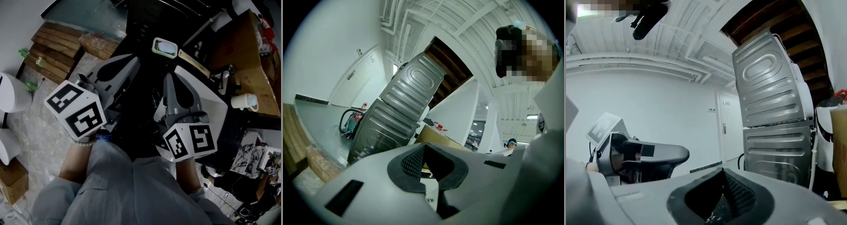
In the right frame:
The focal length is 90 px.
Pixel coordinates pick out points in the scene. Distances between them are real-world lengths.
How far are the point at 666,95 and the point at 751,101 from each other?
189.1 cm

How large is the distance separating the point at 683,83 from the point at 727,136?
1971 mm

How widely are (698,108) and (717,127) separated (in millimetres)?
768

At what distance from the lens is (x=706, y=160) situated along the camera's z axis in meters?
2.097

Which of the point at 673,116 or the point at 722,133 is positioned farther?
the point at 722,133

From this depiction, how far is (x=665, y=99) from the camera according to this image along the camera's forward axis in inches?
78.19

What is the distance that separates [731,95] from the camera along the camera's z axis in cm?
312.9

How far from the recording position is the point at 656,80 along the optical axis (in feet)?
6.471

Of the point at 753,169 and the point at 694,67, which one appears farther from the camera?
the point at 694,67

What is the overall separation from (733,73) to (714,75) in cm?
55.9

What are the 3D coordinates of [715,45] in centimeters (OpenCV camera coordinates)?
(12.5, -129.6, 153.2)

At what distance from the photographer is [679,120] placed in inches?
79.73

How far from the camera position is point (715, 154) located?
7.419ft

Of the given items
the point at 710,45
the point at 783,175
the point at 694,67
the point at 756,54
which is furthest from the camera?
the point at 694,67

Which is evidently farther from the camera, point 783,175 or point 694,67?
point 694,67

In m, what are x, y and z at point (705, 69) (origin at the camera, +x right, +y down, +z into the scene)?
(-0.051, -1.103, 2.186)

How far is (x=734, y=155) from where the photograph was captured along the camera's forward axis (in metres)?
2.558

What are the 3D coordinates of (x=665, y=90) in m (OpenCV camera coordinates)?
(-0.955, -0.519, 2.030)

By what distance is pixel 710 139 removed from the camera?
2302 mm

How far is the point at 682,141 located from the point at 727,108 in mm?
1774

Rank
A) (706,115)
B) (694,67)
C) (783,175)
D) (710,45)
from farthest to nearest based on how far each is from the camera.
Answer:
(706,115) → (694,67) → (710,45) → (783,175)

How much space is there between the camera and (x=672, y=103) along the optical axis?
6.697 ft

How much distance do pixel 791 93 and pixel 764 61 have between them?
1.145ft
